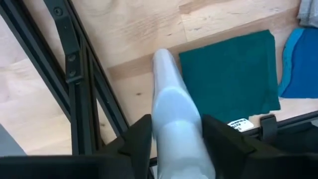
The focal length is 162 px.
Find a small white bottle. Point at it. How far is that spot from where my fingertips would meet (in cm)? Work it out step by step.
Where the fingertips would meet: pixel (175, 119), depth ≈ 11.0 cm
Small white bottle: pixel (171, 114), depth ≈ 9.7 cm
Forward = object depth - fingertip depth = 9.7 - 11.0 = -1.3 cm
Right of the fingertips ≈ -0.3 cm
Down from the fingertips ≈ -0.5 cm
Distance = √(forward² + right² + down²) = √((-1.3)² + (-0.3)² + (-0.5)²) = 1.4 cm
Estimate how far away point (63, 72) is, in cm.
22.4
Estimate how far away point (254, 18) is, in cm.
22.0
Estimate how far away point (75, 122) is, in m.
0.158
